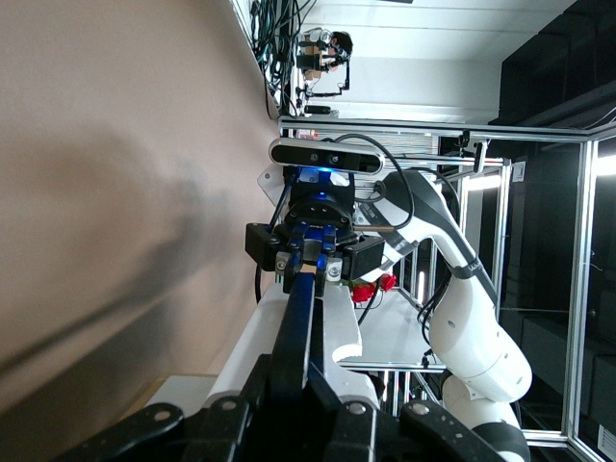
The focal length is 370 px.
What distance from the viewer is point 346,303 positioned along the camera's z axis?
244mm

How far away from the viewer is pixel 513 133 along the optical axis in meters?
1.361

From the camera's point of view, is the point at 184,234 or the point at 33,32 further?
the point at 184,234

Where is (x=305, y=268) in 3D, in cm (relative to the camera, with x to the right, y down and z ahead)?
(-0.4, 2.5, 29.0)

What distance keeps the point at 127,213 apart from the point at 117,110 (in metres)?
0.085

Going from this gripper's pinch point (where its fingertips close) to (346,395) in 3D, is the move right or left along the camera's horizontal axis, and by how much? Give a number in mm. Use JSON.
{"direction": "right", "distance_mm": 23}

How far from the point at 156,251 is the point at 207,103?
0.255 m

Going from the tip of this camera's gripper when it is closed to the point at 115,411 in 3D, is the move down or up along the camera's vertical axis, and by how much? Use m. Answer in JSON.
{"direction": "down", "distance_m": 0.086}

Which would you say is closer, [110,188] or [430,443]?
[430,443]

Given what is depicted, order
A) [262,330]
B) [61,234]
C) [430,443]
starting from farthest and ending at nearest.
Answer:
[61,234] → [262,330] → [430,443]

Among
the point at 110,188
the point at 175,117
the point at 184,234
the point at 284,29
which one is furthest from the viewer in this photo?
the point at 284,29

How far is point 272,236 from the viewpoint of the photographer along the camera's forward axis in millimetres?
314

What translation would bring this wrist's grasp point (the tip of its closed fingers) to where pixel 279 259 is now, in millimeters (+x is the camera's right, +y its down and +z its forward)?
(-13, -44, 113)

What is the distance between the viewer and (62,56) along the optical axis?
0.768 ft

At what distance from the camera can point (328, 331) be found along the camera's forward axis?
19.6 cm

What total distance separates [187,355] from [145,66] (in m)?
0.342

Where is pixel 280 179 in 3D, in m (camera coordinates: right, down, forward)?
(-0.033, -0.060, 0.401)

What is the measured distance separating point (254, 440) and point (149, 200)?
11.69 inches

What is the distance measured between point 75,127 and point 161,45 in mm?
171

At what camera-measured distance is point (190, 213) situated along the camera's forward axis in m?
0.477

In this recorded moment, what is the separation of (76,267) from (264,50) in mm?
800

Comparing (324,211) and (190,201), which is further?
(190,201)

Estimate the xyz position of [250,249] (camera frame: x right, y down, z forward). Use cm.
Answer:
(-5.2, 1.3, 32.4)

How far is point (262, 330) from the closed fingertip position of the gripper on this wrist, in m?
0.031

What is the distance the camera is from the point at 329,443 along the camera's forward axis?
9.2 centimetres

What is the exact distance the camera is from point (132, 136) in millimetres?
325

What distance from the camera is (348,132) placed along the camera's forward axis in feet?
4.668
